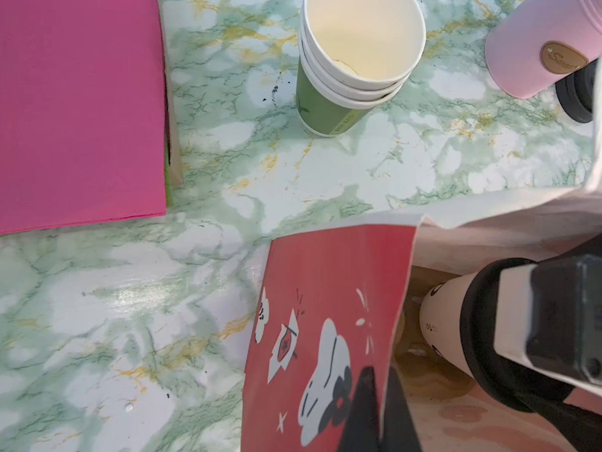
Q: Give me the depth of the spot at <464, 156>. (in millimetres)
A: Roughly 381 mm from the viewpoint.
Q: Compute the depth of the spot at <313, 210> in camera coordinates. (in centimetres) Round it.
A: The depth is 35 cm.
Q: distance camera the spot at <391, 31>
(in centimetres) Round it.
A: Around 24 cm.
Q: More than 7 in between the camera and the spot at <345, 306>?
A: Nope.
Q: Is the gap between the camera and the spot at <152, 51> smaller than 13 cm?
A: Nope.
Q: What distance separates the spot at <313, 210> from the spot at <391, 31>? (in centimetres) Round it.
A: They're about 17 cm apart.
